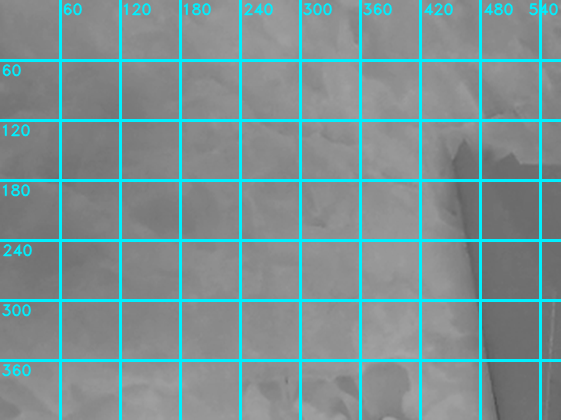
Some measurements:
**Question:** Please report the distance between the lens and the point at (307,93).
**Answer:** 30.6 centimeters

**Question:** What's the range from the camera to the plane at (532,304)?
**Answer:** 28.8 centimeters

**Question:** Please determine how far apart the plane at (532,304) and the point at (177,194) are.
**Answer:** 16.3 centimeters

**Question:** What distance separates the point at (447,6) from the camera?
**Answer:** 38.9 centimeters

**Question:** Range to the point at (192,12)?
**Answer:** 28.5 centimeters

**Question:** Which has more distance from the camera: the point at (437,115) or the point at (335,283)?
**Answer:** the point at (437,115)

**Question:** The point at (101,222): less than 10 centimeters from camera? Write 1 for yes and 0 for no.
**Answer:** 0

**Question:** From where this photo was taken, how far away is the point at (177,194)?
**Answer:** 25.3 centimeters

